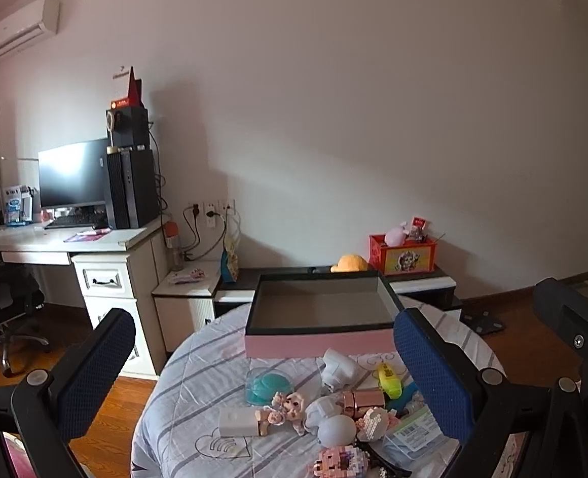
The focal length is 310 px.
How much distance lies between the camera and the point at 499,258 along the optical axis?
1786 mm

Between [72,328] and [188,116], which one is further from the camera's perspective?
[72,328]

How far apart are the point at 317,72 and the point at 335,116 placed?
261 mm

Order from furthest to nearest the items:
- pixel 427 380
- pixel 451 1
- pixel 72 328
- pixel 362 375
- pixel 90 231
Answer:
pixel 72 328, pixel 451 1, pixel 90 231, pixel 362 375, pixel 427 380

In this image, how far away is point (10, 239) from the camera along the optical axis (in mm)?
1178

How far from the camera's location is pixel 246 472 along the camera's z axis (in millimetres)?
276

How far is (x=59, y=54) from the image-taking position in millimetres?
1320

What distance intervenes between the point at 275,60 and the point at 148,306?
1.382m

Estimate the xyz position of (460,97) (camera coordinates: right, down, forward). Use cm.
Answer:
(100.8, -81.1, 152.5)

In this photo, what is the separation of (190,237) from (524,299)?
238.4 cm

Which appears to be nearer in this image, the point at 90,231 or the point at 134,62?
the point at 90,231

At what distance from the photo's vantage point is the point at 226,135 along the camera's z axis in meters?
1.530

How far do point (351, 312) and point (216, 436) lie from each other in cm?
38.0

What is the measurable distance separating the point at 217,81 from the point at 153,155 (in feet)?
1.700

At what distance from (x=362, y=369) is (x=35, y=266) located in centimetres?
236.8

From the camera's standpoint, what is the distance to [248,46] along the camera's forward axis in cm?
141.7

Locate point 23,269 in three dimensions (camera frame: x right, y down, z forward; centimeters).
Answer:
(-154.4, 20.8, 129.6)

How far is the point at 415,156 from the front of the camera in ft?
5.253

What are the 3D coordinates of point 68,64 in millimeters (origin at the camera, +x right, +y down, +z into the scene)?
(-1395, -1089, 1346)

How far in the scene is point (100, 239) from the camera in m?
1.166

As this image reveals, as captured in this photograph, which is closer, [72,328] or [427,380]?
[427,380]

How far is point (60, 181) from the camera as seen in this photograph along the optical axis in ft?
4.551

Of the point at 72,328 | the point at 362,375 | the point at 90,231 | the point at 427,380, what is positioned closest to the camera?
the point at 427,380
